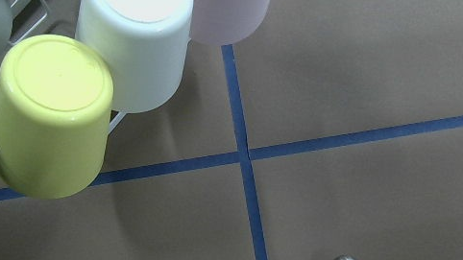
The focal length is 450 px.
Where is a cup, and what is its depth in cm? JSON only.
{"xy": [46, 136], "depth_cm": 23.2}
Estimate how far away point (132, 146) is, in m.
0.380
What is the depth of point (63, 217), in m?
0.376
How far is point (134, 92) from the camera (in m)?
0.274
